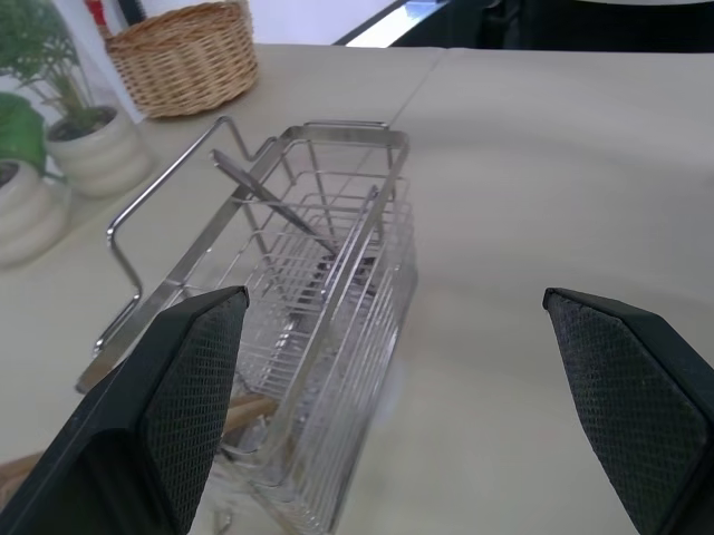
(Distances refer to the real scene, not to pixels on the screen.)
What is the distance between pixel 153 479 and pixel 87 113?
0.542 meters

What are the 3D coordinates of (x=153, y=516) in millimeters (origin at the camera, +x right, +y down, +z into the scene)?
(-29, 36, 63)

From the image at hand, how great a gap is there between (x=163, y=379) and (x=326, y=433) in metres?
0.156

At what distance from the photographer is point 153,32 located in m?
0.667

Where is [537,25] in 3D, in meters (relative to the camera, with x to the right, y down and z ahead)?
(0.330, -0.448, 0.791)

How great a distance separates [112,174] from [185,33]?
0.211 meters

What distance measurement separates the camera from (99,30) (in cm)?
56.9

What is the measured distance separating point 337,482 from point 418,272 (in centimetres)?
17.4

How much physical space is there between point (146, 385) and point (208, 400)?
0.057 feet

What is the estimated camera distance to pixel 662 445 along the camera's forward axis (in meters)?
0.064

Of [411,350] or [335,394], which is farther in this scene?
[411,350]

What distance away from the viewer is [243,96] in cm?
64.4

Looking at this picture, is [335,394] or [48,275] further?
[48,275]

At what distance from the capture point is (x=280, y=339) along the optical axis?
311mm

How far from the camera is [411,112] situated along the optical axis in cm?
53.6

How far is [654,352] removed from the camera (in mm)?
67

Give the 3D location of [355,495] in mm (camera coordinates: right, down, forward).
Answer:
(0, 127, 247)

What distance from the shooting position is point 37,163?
47.3 cm

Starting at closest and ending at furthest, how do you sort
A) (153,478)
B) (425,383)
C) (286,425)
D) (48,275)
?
(153,478)
(286,425)
(425,383)
(48,275)

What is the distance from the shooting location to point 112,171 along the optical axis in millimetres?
493

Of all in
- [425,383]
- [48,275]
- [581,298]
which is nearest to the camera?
[581,298]

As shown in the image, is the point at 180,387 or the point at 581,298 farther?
the point at 581,298
